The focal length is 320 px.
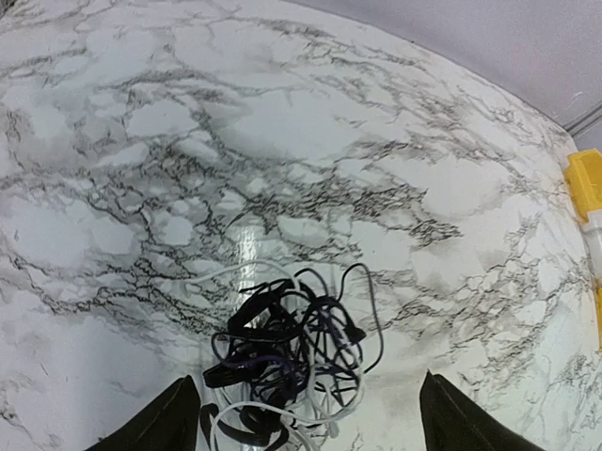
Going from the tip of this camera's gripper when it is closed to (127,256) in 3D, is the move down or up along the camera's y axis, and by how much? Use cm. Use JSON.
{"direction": "up", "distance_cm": 3.7}

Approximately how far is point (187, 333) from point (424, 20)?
0.520 metres

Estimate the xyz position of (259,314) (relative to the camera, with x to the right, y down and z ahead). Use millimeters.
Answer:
(-29, 50, 185)

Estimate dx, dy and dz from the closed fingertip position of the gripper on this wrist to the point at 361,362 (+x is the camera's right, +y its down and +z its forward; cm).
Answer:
(3.8, 3.9, 11.6)

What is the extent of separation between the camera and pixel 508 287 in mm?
287

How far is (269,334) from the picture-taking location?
6.73 inches

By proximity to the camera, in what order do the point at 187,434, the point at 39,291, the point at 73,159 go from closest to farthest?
the point at 187,434 → the point at 39,291 → the point at 73,159

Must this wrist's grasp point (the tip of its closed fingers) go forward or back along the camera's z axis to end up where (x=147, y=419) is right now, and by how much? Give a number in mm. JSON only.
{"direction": "back", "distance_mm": 29}

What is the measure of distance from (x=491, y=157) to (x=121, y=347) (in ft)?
1.452

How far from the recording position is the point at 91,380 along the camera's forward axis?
0.147 meters

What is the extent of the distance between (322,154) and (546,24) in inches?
20.13

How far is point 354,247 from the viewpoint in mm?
241

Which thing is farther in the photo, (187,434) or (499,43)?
(499,43)

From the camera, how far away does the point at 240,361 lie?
165 millimetres

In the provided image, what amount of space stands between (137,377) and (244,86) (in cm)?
24.7

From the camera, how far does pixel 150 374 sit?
6.37 inches

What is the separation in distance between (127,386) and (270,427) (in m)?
0.090

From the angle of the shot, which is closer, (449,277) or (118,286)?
(118,286)

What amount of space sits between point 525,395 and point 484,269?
0.480 feet

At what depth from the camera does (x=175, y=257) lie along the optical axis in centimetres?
19.3

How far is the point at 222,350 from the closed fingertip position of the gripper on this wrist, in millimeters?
106

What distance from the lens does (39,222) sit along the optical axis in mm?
166

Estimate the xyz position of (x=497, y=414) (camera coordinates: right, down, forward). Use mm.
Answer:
(179, 173, 228)

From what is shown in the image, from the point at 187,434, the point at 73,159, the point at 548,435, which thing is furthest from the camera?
the point at 548,435

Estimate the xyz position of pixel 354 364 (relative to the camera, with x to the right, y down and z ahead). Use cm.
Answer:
(3.3, 9.2, 20.6)

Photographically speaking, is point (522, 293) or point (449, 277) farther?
point (522, 293)

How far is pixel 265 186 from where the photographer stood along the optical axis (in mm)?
234
